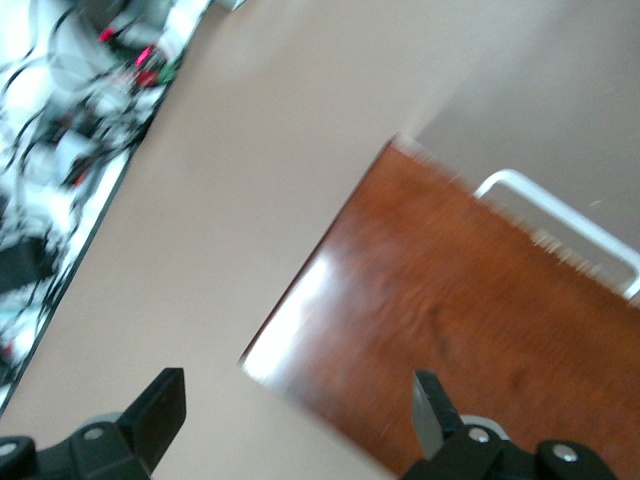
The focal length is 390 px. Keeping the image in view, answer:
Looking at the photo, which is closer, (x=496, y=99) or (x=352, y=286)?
(x=352, y=286)

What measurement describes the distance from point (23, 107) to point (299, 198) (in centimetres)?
44.3

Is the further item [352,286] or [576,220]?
[576,220]

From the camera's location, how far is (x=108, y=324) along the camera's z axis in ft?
2.232

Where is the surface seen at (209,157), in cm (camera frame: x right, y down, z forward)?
(-17.3, -13.2, 59.0)

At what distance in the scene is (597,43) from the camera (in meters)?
0.457

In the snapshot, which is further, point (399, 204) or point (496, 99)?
point (496, 99)

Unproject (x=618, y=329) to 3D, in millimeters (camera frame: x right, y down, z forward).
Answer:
(233, 67, 303)

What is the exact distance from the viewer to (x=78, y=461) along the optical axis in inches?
3.67

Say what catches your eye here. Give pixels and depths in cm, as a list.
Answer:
- handle (561, 215): 49.2 cm

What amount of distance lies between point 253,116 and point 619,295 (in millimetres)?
483

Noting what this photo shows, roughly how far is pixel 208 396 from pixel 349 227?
471mm

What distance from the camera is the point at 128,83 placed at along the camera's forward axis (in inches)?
22.35

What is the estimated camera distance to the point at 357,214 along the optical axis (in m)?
0.336

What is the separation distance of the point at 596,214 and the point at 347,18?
0.411 metres

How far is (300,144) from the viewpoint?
1.825 ft

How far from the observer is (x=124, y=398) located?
27.41 inches

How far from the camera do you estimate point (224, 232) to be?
1.977 feet
